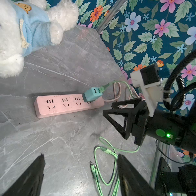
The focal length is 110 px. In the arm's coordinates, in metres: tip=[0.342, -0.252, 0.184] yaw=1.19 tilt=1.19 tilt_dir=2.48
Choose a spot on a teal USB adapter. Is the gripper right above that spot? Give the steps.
Teal USB adapter: at (91, 94)
Going straight down, the gripper lands at: (32, 173)
Offset right in the image ≈ 0.095 m
Offset up in the image ≈ 0.174 m
Image right, in the arm's axes = (cos(yaw), sin(yaw)) = (cos(1.19), sin(1.19)) = (0.372, 0.928)
Image up, in the arm's axes = (-sin(yaw), cos(yaw)) = (-0.928, 0.372)
Move = offset right · image right + offset up · image up = 0.095 · (0.372, 0.928) + 0.174 · (-0.928, 0.372) = (-0.126, 0.153) m
New position = tip + move = (0.342, -0.252) + (-0.126, 0.153) = (0.216, -0.099) m
Length of the move = √((-0.126)² + 0.153²) = 0.198 m
Lined up (within 0.02 m)? 0.198 ≥ 0.02, so no
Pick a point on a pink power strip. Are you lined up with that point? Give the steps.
Pink power strip: at (67, 105)
Going straight down, the gripper lands at: (32, 173)
Offset right in the image ≈ 0.043 m
Offset up in the image ≈ 0.143 m
Image right, in the arm's axes = (cos(yaw), sin(yaw)) = (cos(1.19), sin(1.19)) = (0.372, 0.928)
Image up, in the arm's axes = (-sin(yaw), cos(yaw)) = (-0.928, 0.372)
Move = offset right · image right + offset up · image up = 0.043 · (0.372, 0.928) + 0.143 · (-0.928, 0.372) = (-0.117, 0.093) m
New position = tip + move = (0.342, -0.252) + (-0.117, 0.093) = (0.225, -0.159) m
Length of the move = √((-0.117)² + 0.093²) = 0.149 m
Lined up (within 0.02 m)? 0.149 ≥ 0.02, so no
